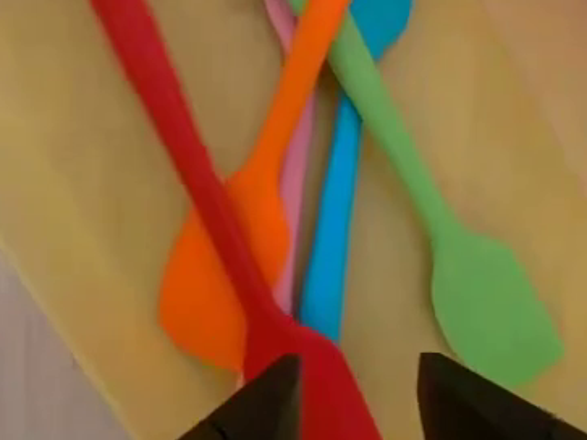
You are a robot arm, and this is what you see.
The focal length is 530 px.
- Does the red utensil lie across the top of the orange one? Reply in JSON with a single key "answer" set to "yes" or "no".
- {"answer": "yes"}
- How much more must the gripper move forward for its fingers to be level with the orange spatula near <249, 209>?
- About 7.8 cm.
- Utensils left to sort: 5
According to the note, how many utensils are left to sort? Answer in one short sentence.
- There are 5 utensils left to sort.
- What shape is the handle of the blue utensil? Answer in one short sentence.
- The handle is long, thin and straight.
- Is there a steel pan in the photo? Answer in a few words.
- No, there isn't one.
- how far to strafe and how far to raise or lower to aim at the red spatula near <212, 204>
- Left 4.3 cm, up 1.9 cm.
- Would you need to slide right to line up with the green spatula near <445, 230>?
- Yes.
